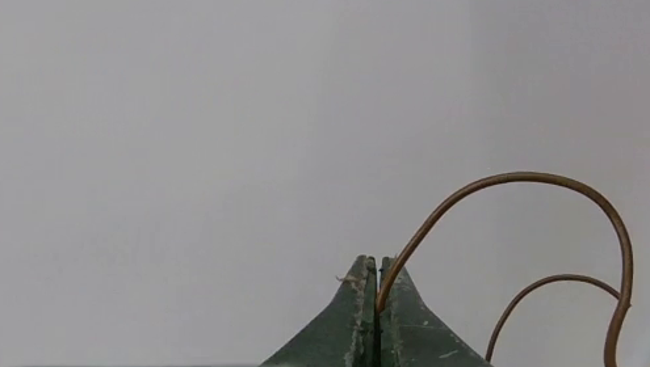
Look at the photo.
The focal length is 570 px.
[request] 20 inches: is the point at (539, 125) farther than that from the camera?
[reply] yes
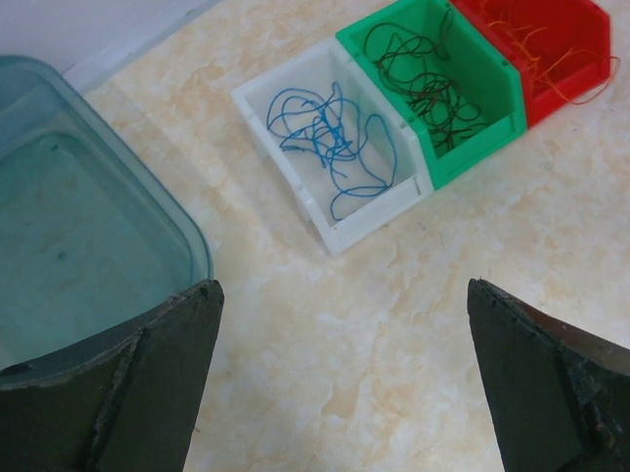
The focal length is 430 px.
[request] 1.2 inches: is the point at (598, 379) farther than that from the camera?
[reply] yes
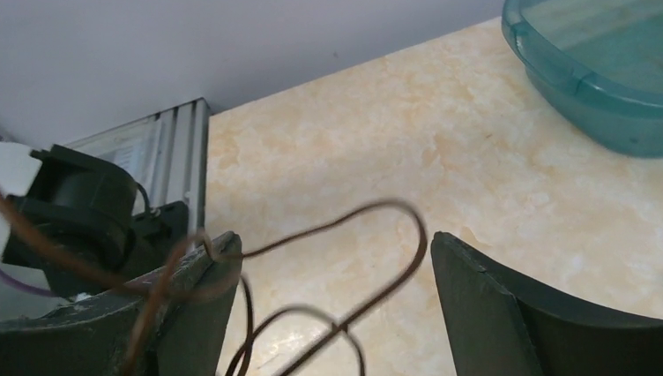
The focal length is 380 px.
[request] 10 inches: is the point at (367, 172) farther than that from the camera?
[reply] yes
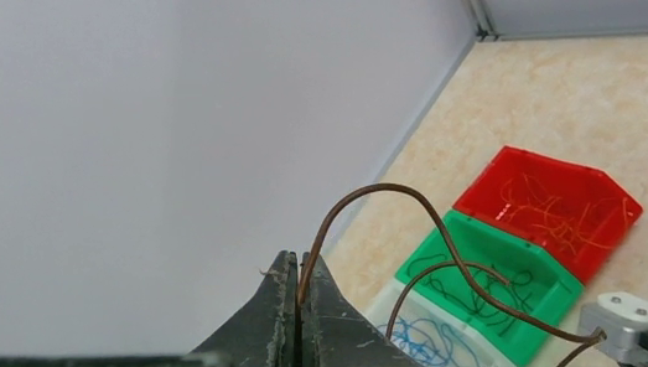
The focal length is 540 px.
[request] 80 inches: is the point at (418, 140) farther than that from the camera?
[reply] no
